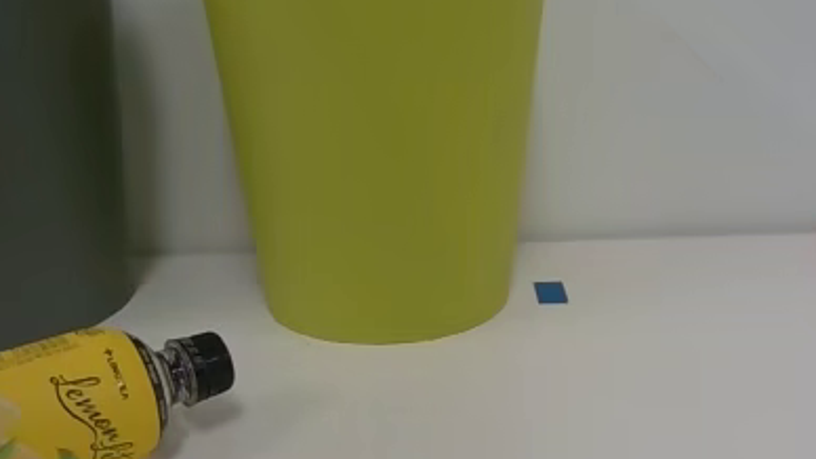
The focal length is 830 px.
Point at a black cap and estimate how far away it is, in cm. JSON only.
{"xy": [211, 363], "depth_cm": 38.0}
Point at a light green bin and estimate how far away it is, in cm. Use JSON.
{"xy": [377, 95], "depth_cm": 40.9}
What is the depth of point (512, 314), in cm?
50.5
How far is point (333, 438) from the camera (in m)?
0.386
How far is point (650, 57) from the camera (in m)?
0.569
